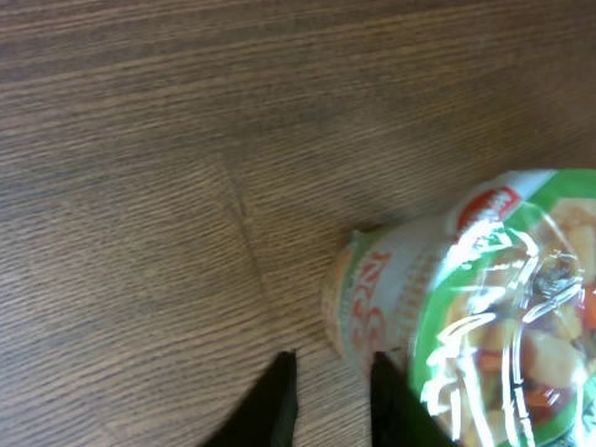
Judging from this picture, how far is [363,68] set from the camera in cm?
18.9

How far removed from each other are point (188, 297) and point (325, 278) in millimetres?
60

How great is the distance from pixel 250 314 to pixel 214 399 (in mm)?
38

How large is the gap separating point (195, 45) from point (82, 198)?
3.03 inches

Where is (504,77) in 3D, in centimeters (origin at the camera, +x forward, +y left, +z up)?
(20.7, -11.2, 7.9)

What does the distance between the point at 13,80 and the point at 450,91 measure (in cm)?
18.8

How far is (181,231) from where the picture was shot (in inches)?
6.73

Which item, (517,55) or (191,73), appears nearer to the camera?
(191,73)

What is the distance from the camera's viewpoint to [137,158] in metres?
0.167

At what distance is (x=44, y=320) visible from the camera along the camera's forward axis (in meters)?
0.160

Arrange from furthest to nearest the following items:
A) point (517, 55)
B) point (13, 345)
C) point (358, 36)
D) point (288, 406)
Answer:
point (517, 55), point (358, 36), point (13, 345), point (288, 406)

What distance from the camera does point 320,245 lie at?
0.184 meters

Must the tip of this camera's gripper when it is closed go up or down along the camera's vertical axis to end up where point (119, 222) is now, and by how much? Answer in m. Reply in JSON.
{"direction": "up", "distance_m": 0.035}

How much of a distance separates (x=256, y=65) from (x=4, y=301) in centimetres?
13.4

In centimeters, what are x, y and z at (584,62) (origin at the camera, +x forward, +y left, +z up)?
(22.0, -16.7, 9.4)

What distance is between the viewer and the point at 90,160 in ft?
0.536

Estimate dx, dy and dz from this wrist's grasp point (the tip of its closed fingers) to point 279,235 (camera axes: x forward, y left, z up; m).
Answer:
(0.085, 0.016, 0.029)

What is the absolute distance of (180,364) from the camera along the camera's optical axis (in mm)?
170

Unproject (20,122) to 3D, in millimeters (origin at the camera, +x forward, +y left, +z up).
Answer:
(159, 103, 38)

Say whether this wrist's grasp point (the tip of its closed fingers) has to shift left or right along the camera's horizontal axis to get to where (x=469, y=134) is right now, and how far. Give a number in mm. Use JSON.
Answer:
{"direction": "right", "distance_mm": 81}

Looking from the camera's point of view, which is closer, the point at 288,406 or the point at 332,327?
the point at 288,406

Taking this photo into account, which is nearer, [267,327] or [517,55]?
[267,327]

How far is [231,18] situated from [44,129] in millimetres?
87

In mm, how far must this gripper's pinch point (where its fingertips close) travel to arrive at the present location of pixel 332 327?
80

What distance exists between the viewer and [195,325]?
6.76 inches

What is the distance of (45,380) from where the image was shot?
16.0 cm

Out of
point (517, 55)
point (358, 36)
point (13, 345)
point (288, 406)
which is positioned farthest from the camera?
point (517, 55)
